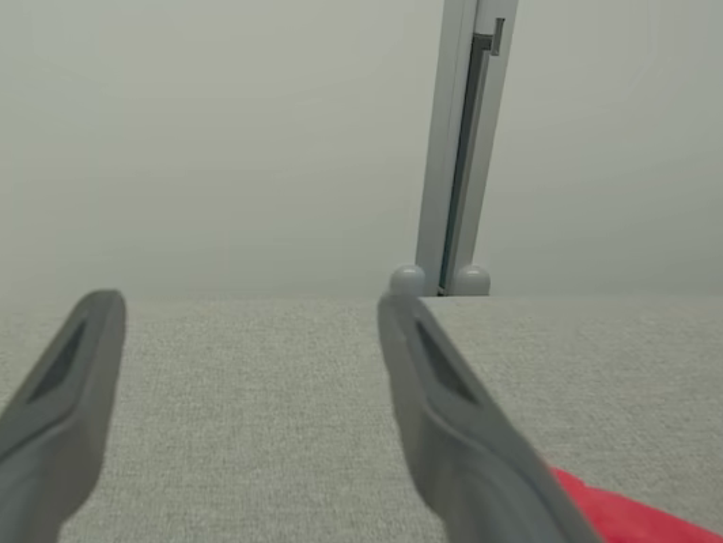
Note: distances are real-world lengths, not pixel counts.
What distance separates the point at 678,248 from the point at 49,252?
713mm

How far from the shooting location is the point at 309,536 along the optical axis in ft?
0.853

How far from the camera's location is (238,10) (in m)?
0.625

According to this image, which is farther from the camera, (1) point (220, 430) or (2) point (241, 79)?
(2) point (241, 79)

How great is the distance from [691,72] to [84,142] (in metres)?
0.620

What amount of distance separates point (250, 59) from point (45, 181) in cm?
26.2

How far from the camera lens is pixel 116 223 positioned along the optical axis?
2.344 ft

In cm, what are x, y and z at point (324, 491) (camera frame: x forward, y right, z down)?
(28.1, -1.6, 9.3)

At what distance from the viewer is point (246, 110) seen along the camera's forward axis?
0.672m

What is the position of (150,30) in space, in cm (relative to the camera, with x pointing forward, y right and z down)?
(62.4, -20.7, -23.7)

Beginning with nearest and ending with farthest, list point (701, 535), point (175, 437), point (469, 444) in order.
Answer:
point (469, 444) < point (701, 535) < point (175, 437)

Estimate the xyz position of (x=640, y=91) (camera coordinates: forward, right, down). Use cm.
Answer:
(70.4, 27.7, -18.1)

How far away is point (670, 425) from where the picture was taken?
1.098 feet

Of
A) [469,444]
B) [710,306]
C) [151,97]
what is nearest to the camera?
[469,444]

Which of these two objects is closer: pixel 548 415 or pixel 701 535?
pixel 701 535

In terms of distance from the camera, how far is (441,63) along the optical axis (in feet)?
2.200

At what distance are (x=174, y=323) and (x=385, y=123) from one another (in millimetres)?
368

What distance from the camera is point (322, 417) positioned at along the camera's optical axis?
0.328m

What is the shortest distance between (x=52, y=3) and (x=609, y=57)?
547 millimetres

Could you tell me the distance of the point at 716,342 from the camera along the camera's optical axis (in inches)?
16.39

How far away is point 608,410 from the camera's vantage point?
344mm

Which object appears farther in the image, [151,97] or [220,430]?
[151,97]

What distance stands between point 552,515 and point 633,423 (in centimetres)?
29.0
